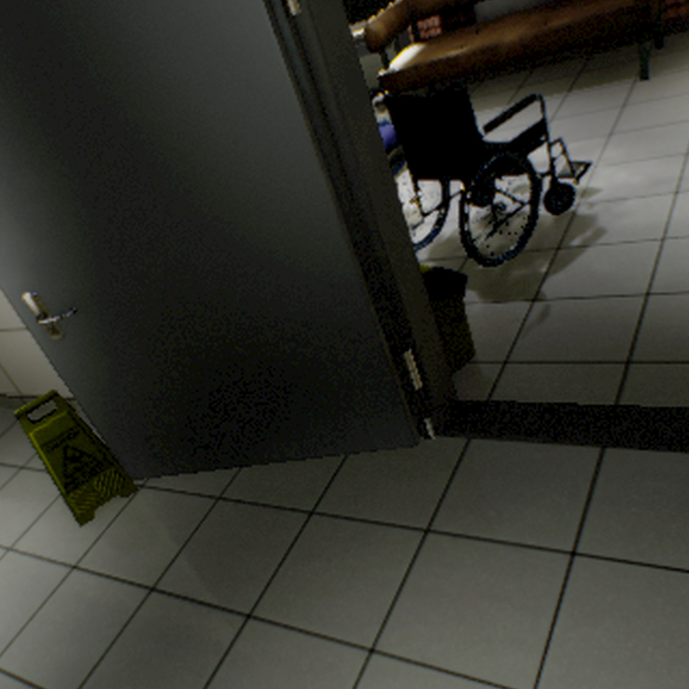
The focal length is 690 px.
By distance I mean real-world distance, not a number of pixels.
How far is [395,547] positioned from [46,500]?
1977mm

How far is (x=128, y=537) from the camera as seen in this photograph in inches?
116

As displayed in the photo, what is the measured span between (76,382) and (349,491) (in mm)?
1284

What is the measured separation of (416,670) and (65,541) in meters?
1.85

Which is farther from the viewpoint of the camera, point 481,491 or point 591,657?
point 481,491

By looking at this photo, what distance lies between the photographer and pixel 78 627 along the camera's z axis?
257 cm

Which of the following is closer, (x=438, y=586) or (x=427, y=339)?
(x=438, y=586)

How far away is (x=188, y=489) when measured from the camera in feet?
10.2

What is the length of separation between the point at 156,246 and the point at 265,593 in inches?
52.0

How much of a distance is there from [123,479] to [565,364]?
207 cm

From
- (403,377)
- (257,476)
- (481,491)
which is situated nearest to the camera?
(481,491)

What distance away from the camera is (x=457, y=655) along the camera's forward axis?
2010mm

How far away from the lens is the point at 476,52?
5786 mm

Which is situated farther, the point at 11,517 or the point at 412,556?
the point at 11,517

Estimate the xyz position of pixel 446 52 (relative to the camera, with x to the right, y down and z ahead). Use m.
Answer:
(0.82, -2.38, 6.04)

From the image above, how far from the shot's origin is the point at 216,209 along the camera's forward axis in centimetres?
236

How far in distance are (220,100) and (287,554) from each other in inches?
63.3

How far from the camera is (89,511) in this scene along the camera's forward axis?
10.2 feet

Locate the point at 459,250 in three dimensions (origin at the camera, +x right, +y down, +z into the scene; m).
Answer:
(0.66, -0.53, 4.21)

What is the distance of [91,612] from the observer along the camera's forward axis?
2619 mm

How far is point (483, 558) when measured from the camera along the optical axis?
228 centimetres

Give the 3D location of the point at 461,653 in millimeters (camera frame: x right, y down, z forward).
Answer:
(345, 928, 2012)

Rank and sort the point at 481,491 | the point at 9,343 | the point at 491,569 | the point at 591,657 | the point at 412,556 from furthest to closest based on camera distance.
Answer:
the point at 9,343 → the point at 481,491 → the point at 412,556 → the point at 491,569 → the point at 591,657
